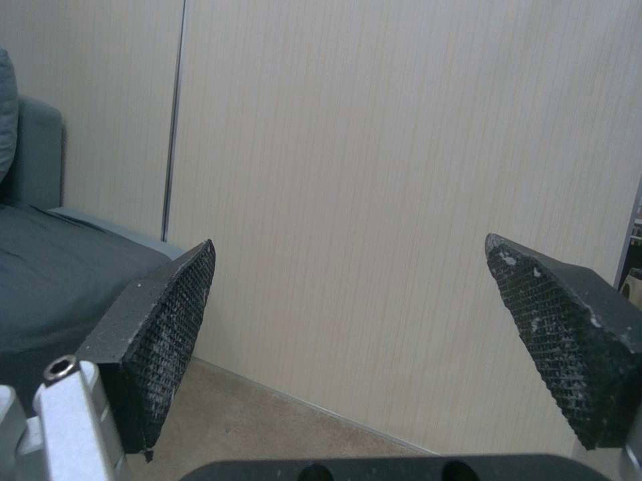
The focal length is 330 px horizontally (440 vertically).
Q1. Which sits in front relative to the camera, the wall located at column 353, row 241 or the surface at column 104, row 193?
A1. Looks like the wall located at column 353, row 241.

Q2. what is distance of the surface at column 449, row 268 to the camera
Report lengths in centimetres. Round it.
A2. The depth is 92 centimetres.

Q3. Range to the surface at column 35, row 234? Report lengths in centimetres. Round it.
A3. It's about 88 centimetres away.

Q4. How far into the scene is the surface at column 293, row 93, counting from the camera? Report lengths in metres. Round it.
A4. Roughly 0.95 metres.

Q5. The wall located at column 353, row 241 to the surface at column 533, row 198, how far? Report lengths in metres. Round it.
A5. I'd say 0.48 metres.

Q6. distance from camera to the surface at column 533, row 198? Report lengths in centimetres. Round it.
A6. It's about 84 centimetres away.

